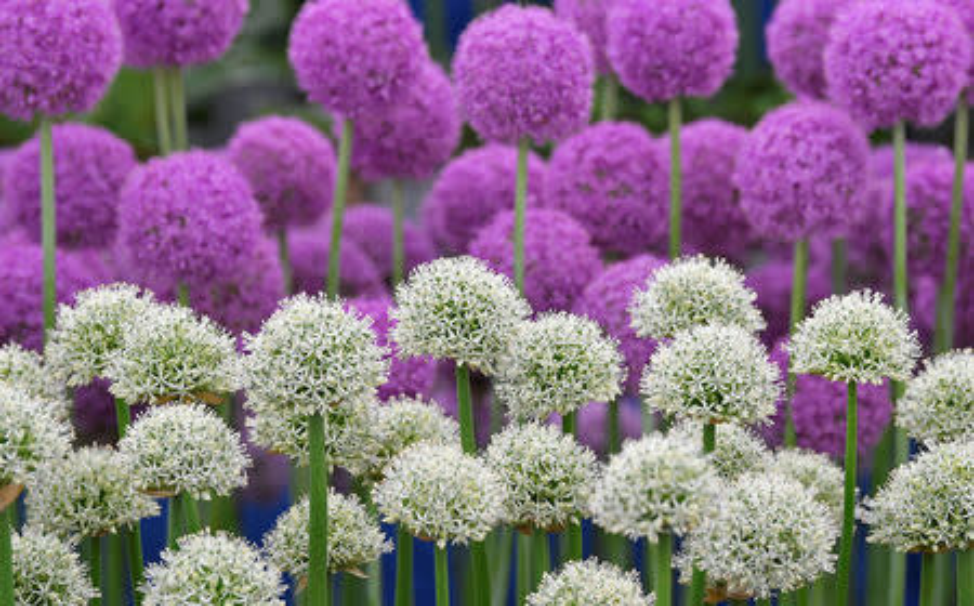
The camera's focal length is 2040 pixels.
The width of the white allium flower located at (762, 539) is 0.10 metres.
The distance between the lens and the green stem located at (338, 208) is 1.75 metres.
